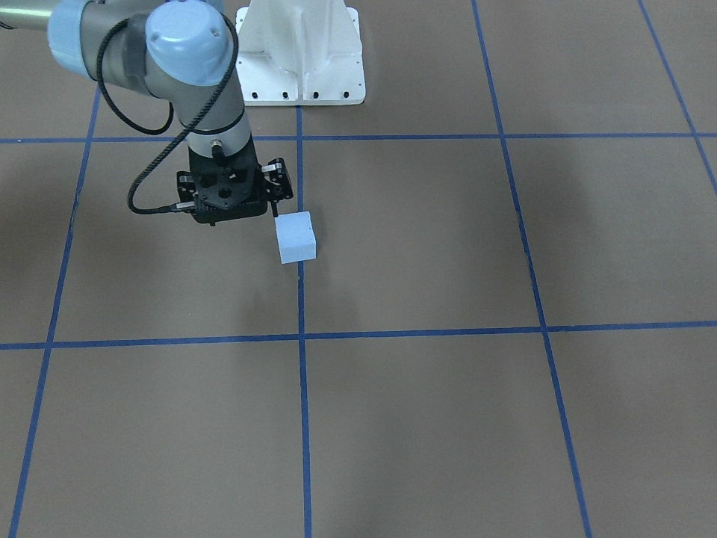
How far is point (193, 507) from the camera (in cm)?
72.6
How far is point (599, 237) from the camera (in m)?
0.937
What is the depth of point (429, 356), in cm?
83.3
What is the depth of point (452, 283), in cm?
88.7
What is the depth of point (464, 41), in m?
1.127
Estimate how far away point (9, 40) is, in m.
1.067
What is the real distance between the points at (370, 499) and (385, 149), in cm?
62.0
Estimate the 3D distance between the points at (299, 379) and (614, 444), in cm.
48.7
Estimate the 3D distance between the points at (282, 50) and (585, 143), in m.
0.621
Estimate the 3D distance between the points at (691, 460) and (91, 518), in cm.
87.5
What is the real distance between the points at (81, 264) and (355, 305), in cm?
46.4
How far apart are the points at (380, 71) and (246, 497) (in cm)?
84.0
